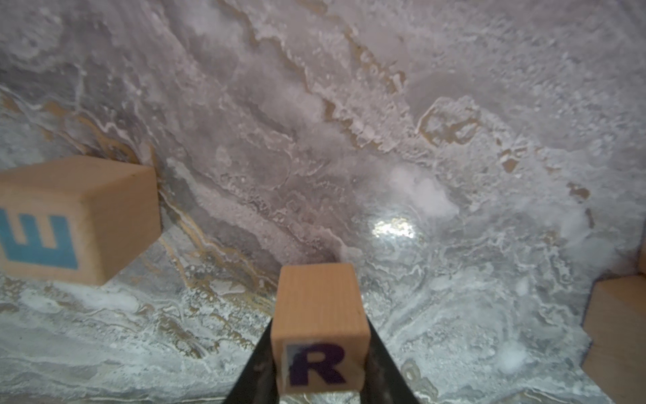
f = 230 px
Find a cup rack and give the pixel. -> I can't see the cup rack here.
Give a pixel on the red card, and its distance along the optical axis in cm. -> I can't answer that: there isn't a red card in the photo.
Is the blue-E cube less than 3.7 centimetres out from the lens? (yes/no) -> No
